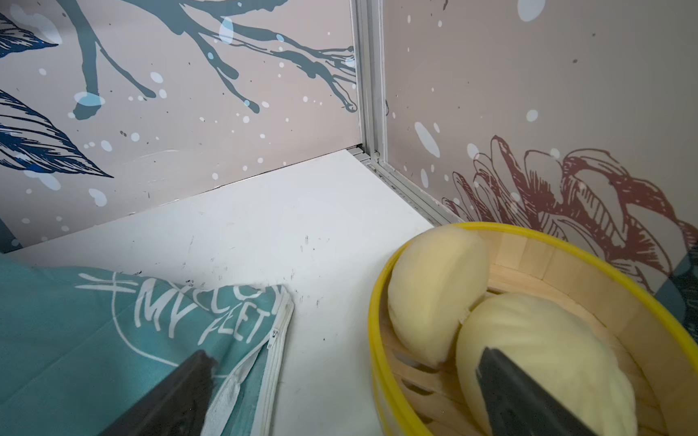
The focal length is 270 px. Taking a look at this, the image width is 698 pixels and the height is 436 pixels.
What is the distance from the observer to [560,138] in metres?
0.233

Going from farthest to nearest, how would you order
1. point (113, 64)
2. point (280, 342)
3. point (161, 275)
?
point (113, 64) > point (161, 275) > point (280, 342)

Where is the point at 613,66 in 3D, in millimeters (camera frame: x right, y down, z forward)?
(181, -97, 186)

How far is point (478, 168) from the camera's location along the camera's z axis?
329mm

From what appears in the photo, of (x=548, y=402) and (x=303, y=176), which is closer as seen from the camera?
(x=548, y=402)

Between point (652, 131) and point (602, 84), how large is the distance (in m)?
0.043

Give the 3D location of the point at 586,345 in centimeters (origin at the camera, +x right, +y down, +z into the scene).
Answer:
(10.3, 5.2, 12.2)

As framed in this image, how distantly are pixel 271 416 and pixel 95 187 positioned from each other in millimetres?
428

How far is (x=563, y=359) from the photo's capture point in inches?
4.71

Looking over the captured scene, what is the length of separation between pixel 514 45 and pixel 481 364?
0.259 metres

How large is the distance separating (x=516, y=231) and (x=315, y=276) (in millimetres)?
181

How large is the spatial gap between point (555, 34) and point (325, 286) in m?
0.274

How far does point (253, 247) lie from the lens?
1.057ft

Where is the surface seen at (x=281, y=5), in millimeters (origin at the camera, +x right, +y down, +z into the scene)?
(-99, -291, 390)

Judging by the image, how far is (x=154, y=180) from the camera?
43.2cm

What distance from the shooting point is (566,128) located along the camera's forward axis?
226 millimetres

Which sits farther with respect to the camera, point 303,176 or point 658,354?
point 303,176

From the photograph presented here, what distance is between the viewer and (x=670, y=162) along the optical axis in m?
0.178

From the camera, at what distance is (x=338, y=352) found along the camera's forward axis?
21.8 cm

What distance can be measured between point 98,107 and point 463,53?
477 mm

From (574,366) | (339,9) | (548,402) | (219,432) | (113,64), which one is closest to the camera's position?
(548,402)

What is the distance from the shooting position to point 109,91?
1.192ft
